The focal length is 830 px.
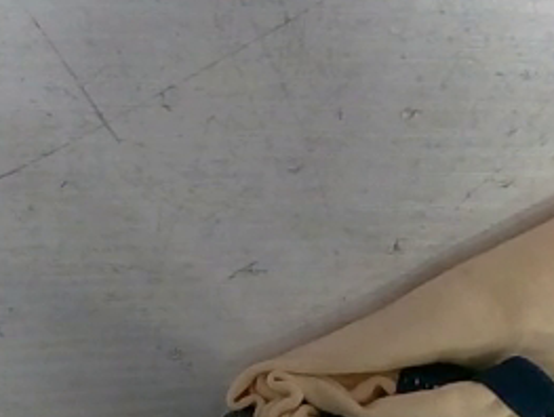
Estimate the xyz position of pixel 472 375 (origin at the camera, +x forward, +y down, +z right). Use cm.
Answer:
(14.1, 2.9, 3.4)

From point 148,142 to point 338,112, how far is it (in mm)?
26

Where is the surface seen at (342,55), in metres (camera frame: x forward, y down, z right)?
(0.111, -0.019, 0.009)

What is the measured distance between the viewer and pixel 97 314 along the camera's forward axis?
0.128 meters

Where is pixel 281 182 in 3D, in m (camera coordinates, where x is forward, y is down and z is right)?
(0.121, -0.003, 0.001)

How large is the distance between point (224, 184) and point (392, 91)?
2.7cm

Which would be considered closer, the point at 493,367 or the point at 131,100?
the point at 131,100

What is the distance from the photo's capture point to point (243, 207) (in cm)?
12.2

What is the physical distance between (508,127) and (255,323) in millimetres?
51

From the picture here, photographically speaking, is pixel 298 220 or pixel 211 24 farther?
pixel 298 220

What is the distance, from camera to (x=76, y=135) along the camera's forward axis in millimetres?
109

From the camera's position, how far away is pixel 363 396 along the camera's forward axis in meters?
0.136

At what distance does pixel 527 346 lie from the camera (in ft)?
0.468

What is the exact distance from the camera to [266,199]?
122 millimetres

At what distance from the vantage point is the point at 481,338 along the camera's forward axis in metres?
0.138

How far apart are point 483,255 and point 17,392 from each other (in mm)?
80

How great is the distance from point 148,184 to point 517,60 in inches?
2.12

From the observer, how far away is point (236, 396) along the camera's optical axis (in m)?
0.142

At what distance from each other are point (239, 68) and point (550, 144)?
5.2 centimetres

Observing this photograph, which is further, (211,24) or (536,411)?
(536,411)

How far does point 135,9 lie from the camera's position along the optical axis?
3.97 inches
